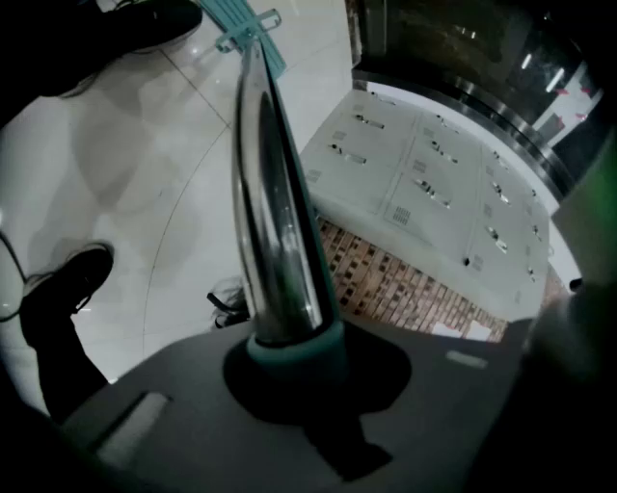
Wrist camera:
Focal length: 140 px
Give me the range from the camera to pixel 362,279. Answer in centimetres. 88.7
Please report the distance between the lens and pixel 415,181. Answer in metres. 0.530
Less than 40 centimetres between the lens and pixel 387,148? No
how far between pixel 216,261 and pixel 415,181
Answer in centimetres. 91.0
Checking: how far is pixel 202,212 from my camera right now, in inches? 15.4
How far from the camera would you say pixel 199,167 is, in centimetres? 31.6
